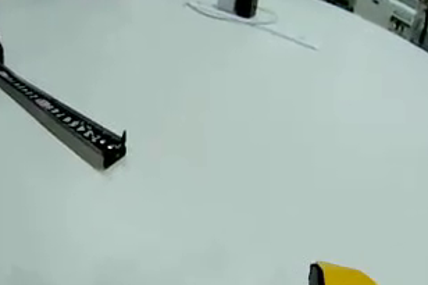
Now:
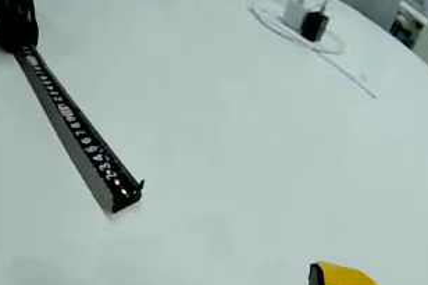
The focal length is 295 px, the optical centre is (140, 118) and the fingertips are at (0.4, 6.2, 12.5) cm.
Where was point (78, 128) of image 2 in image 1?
[58, 112]
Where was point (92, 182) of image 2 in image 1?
[79, 149]
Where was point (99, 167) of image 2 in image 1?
[84, 135]
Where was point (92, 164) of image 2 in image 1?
[76, 135]
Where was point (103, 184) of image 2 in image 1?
[90, 148]
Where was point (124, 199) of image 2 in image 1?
[112, 156]
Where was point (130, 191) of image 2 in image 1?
[115, 146]
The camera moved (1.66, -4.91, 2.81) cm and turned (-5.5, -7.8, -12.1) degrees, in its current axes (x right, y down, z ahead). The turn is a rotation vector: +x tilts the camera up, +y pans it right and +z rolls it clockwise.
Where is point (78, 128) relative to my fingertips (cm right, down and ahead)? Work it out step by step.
Match in image 1: (58, 112)
Lens distortion: small
Without the rotation = (58, 112) rotated by (5.5, 7.8, 12.1) degrees = (105, 72)
Shift in y = 72 - 128 = -56 px
Pixels from centre = 72 - 118 = -46 px
Depth = (focal length × move down - pixels from centre × move ahead) / shift = (295 × (-4.91) - (-46) × 2.81) / (-56) = (-1448.45 - (-129.26)) / (-56) = -1319.19 / (-56) = 23.6 cm
Right of the camera = (x - centre x) × depth / focal length = (78 - 140) × 23.6 / 295 = -5.0 cm
Down from the camera = (y - centre y) × depth / focal length = (128 - 118) × 23.6 / 295 = 0.8 cm
From the fingertips = (right, down, depth) - fingertips = (-5.0, 0.8, 23.6) - (0.4, 6.2, 12.5) = (-5.4, -5.4, 11.1) cm
Would closing now pinch that exact spot? no
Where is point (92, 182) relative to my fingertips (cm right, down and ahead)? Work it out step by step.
Match in image 1: (79, 149)
Lens distortion: small
Without the rotation = (79, 149) rotated by (5.5, 7.8, 12.1) degrees = (118, 111)
Shift in y = 111 - 182 = -71 px
Pixels from centre = 111 - 118 = -7 px
Depth = (focal length × move down - pixels from centre × move ahead) / shift = (295 × (-4.91) - (-7) × 2.81) / (-71) = (-1448.45 - (-19.67)) / (-71) = -1428.78 / (-71) = 20.1 cm
Right of the camera = (x - centre x) × depth / focal length = (92 - 140) × 20.1 / 295 = -3.3 cm
Down from the camera = (y - centre y) × depth / focal length = (182 - 118) × 20.1 / 295 = 4.4 cm
From the fingertips = (right, down, depth) - fingertips = (-3.3, 4.4, 20.1) - (0.4, 6.2, 12.5) = (-3.7, -1.8, 7.6) cm
Would closing now pinch that exact spot? no
